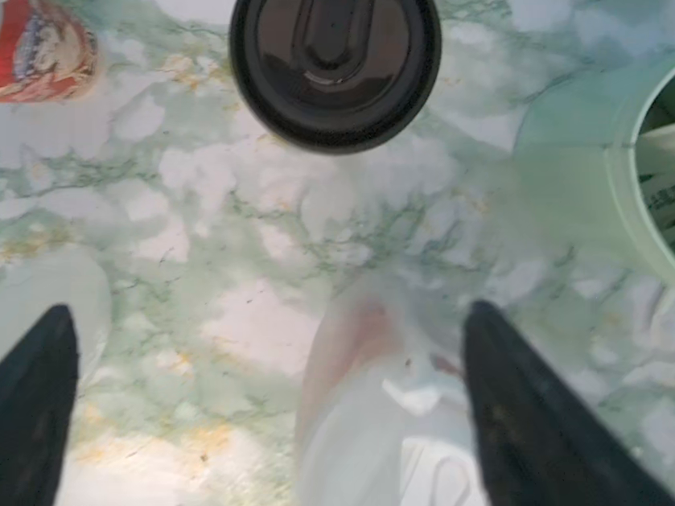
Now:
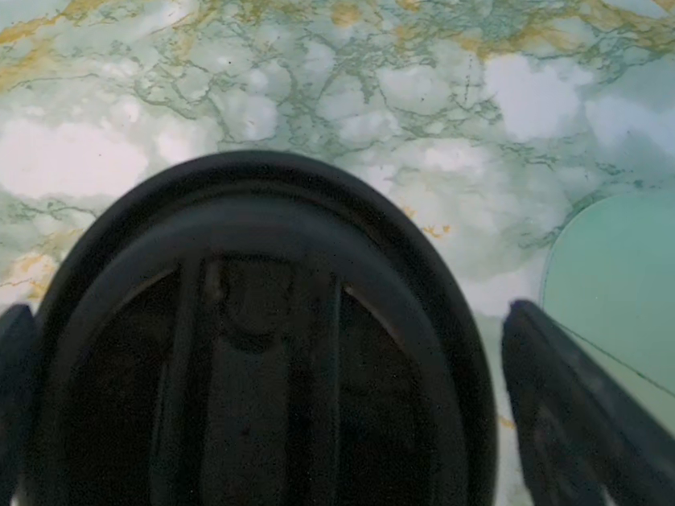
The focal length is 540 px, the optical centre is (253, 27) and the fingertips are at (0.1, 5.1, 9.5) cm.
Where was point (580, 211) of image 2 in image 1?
[556, 84]
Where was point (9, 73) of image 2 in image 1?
out of view
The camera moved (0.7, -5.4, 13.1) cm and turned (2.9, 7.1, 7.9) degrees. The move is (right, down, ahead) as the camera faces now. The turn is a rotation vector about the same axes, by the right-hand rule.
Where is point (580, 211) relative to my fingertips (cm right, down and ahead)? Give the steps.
In image 1: (556, 84)
Lens distortion: small
Corrected for the turn = (556, 84) rotated by (-2.9, -7.1, -7.9) degrees = (481, 72)
Parallax in y = 72 − 211 = -139 px
Pixels from centre = 72 − 27 = 45 px
Depth = (focal length × move down − pixels from centre × move ahead) ÷ parallax = (540 × (-5.4) − 45 × 13.1) ÷ (-139) = (-2916 − 589.5) ÷ (-139) = -3505.5 ÷ (-139) = 25.2 cm
Right of the camera ≈ 15.1 cm
Down from the camera ≈ 8.1 cm
Offset = (right, down, depth) − fingertips = (15.1, 8.1, 25.2) − (0.1, 5.1, 9.5) = (15.0, 3.0, 15.7) cm
Between the fingers? no
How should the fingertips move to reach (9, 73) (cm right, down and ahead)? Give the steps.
In image 1: out of view, so can't triangulate
Estimated depth ≈ 28.5 cm
Right of the camera ≈ -13.0 cm
Down from the camera ≈ 2.3 cm
Offset = (right, down, depth) − fingertips = (-13.0, 2.3, 28.5) − (0.1, 5.1, 9.5) = (-13.1, -2.8, 19.0) cm
Between the fingers? no
